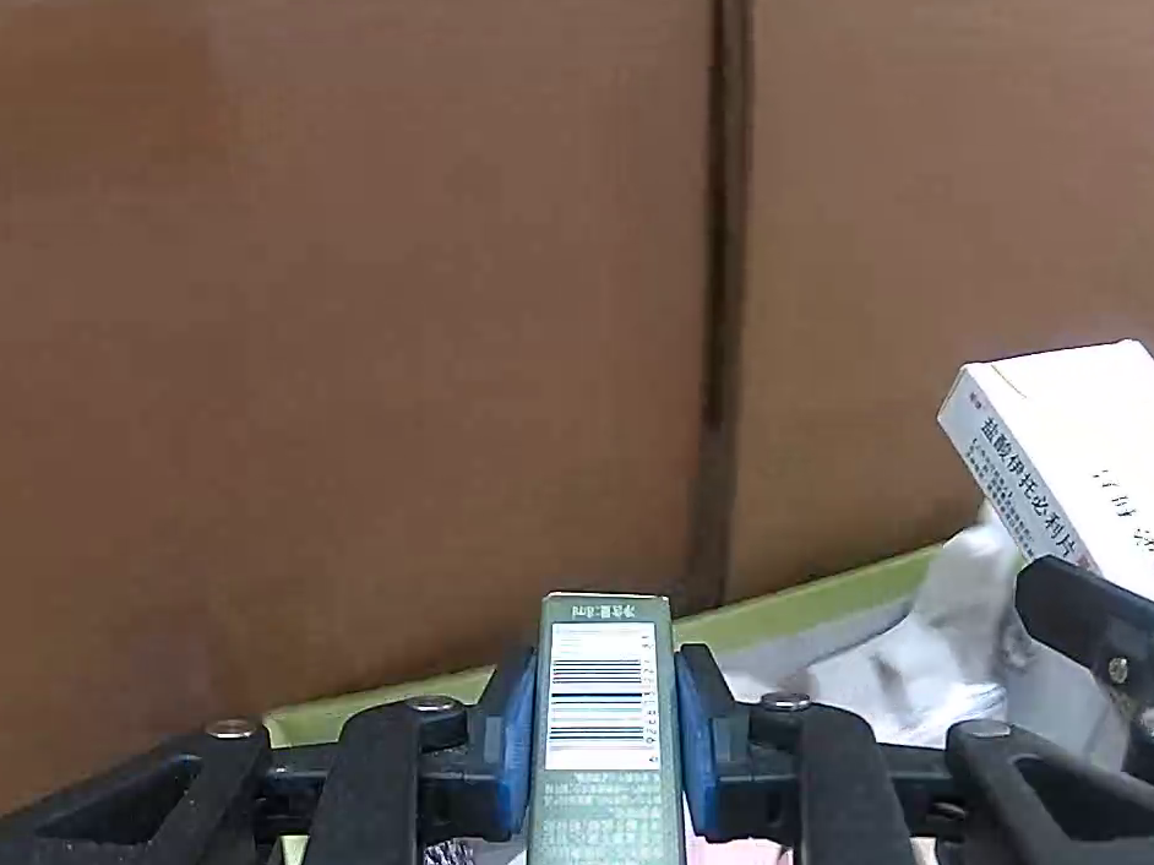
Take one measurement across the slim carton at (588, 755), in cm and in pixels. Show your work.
Actual size ≈ 1.8 cm
Edges: (534, 755), (679, 755)
Size in pixels = 679 - 534 = 145 px
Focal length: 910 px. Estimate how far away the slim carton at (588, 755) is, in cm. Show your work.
Distance from the camera = focal length * actual size / size in pixels = 910 * 1.8 / 145 = 11.3 cm
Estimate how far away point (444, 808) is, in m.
0.094
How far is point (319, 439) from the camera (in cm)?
23.4
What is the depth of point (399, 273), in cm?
22.6
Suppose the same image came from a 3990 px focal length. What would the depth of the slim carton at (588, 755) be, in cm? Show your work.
Distance from the camera = focal length * actual size / size in pixels = 3990 * 1.8 / 145 = 49.5 cm
